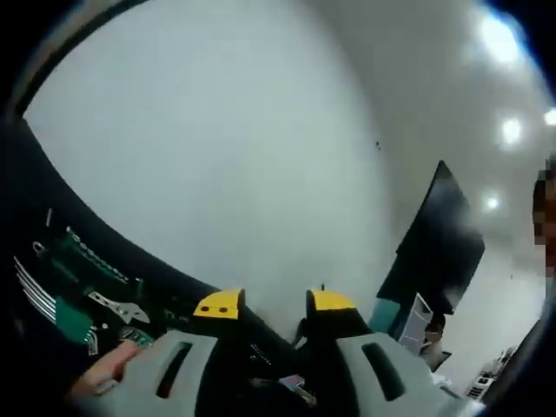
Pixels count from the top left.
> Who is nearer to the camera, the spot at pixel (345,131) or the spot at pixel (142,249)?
spot at pixel (142,249)
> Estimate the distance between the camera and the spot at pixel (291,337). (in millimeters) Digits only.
1116
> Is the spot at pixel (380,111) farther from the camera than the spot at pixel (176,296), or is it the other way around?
spot at pixel (380,111)
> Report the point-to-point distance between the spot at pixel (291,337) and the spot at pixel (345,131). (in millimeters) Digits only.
1477
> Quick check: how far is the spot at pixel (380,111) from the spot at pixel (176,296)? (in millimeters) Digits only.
1692
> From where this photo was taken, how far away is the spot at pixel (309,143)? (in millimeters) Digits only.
855
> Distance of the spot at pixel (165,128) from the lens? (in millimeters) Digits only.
437
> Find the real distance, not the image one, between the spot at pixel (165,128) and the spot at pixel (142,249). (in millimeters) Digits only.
385
